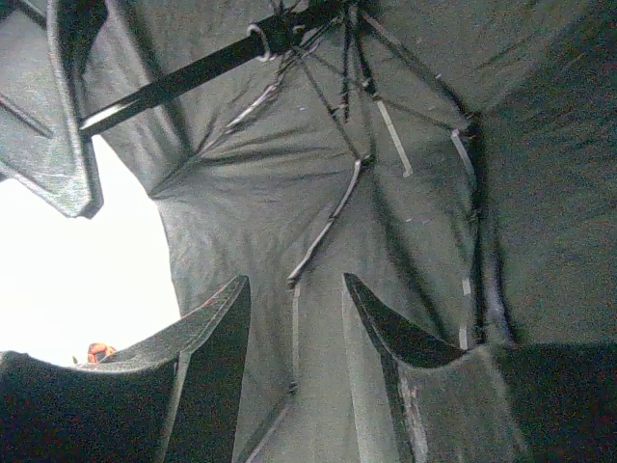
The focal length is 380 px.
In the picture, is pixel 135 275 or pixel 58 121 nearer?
pixel 58 121

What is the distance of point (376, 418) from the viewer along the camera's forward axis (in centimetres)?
6.2

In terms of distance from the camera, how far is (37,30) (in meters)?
0.165

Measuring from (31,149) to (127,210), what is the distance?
590 mm

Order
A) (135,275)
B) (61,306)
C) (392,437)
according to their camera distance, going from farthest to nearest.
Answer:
(135,275) → (61,306) → (392,437)

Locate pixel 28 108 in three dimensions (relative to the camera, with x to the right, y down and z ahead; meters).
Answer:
(-0.123, -0.054, 0.162)

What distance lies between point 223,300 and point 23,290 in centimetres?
55.9

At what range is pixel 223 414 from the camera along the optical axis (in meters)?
0.095

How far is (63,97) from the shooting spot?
0.166 meters

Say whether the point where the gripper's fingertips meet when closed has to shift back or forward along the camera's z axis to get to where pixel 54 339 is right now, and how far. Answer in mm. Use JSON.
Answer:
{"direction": "forward", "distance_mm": 347}

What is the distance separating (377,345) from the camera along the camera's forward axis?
0.080m

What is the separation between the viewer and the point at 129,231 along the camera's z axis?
0.674 meters

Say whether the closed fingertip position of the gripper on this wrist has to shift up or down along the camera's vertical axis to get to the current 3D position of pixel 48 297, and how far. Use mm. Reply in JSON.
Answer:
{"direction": "down", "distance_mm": 71}

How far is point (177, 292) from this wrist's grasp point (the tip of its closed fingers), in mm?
530

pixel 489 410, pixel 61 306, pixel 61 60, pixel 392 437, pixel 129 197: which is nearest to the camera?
pixel 489 410

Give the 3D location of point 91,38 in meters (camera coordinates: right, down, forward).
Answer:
(-0.118, -0.105, 0.200)

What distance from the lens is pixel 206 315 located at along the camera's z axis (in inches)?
4.00

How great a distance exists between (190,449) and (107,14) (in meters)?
0.236

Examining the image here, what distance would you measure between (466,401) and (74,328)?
0.601m

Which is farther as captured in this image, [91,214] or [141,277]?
[141,277]

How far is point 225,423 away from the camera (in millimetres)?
96

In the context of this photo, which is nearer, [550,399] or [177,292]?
[550,399]

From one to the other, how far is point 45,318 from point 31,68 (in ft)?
1.517

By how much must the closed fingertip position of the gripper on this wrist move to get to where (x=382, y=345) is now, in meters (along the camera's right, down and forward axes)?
(0.021, 0.004, -0.070)

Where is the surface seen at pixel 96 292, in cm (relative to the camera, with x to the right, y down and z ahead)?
(-32.3, 8.9, 56.6)

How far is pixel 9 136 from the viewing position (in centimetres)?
15.9
